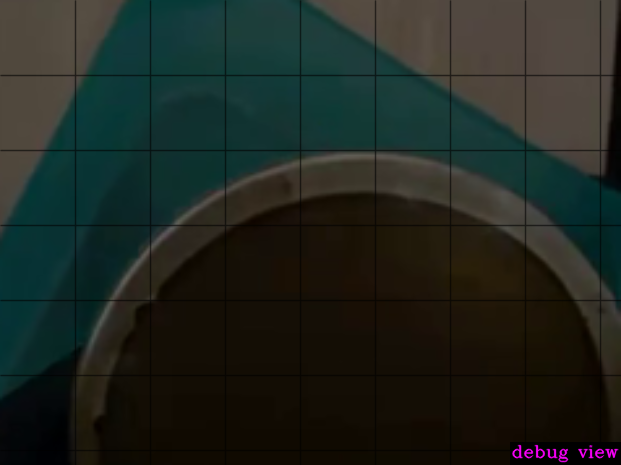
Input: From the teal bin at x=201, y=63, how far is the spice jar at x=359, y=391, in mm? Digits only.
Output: 134
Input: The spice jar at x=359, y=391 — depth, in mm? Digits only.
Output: 75
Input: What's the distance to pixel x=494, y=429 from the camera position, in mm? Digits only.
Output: 76
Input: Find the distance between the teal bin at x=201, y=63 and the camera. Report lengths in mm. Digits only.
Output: 188
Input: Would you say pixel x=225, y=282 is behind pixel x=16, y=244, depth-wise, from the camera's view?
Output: no
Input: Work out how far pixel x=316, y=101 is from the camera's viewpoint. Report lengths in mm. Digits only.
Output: 194
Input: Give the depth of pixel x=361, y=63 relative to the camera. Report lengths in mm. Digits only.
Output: 199
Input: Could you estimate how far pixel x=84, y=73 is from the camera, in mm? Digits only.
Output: 182
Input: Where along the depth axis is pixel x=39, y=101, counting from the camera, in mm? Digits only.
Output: 179
